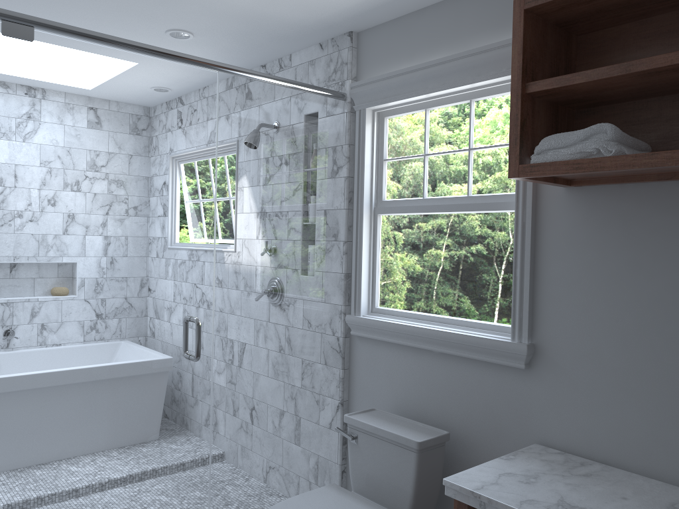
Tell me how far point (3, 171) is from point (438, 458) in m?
5.51

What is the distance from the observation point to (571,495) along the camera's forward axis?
5.67 ft

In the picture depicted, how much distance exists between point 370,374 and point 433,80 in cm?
140

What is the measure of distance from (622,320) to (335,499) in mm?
1288

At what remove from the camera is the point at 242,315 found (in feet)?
18.6

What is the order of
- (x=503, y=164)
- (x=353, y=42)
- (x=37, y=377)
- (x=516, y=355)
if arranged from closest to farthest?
(x=516, y=355) → (x=353, y=42) → (x=37, y=377) → (x=503, y=164)

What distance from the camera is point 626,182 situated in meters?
1.92

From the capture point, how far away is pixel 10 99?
20.8 ft

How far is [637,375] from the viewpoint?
6.30 ft

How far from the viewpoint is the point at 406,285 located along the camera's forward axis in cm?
1482

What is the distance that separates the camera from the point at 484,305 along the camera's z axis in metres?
14.1

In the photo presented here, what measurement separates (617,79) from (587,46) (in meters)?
0.42

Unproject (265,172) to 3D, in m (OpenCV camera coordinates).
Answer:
(-0.81, -0.89, 6.40)

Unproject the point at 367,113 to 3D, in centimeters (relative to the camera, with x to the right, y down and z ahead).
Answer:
(14, -69, 287)

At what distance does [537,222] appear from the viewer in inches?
86.4

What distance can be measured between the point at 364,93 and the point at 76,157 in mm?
4712

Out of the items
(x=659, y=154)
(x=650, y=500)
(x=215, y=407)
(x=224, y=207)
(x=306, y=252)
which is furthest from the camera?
(x=224, y=207)

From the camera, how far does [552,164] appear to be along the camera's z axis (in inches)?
69.5

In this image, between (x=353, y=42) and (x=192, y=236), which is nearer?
(x=353, y=42)

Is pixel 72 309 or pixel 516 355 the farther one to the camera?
pixel 72 309

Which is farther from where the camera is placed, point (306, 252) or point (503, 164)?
point (503, 164)

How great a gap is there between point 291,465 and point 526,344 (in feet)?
11.8

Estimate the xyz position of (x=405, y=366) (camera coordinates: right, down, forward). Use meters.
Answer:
(0.30, 0.52, 2.69)
